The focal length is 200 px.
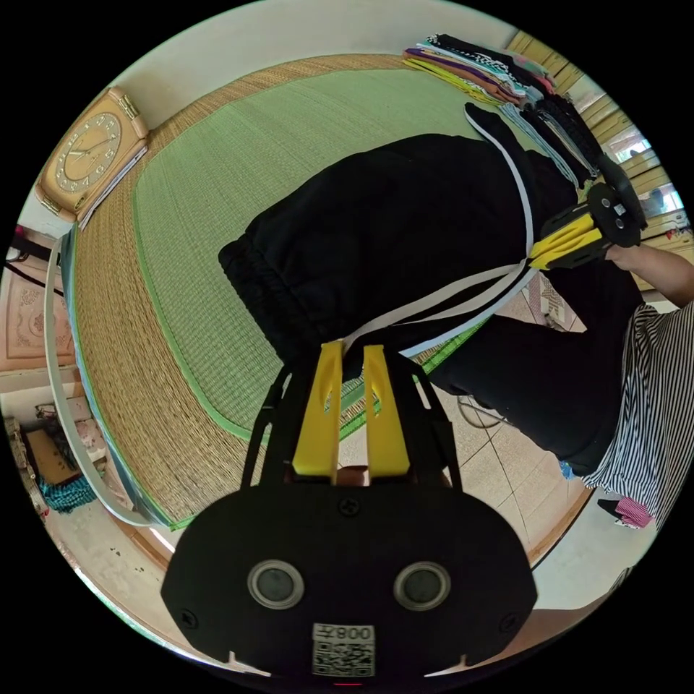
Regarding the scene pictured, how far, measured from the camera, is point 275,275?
219 millimetres

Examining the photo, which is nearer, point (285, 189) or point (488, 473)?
point (285, 189)

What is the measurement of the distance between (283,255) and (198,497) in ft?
1.33

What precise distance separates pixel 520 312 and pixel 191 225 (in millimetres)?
1408

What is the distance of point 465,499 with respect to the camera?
0.150 ft

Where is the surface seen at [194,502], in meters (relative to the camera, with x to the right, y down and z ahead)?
(-0.273, 0.262, 0.235)

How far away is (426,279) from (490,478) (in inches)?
55.89

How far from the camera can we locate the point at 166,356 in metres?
0.23

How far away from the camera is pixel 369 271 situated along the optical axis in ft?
0.74

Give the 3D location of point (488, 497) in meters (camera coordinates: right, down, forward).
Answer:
(0.956, 0.989, 0.981)

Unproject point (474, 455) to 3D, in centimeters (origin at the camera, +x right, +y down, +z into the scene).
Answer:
(71.9, 58.0, 94.7)

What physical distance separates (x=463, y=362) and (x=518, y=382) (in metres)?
0.10

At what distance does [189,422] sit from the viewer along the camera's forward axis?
0.24 meters

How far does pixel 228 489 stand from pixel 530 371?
18.56 inches

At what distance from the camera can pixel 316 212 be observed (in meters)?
0.21

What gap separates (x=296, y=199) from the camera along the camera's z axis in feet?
0.71

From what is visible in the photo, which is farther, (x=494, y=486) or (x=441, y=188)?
(x=494, y=486)

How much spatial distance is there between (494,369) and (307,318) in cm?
26.9

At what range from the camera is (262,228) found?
215 mm

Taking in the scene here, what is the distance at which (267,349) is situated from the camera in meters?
0.24

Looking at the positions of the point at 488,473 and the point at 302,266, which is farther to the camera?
the point at 488,473
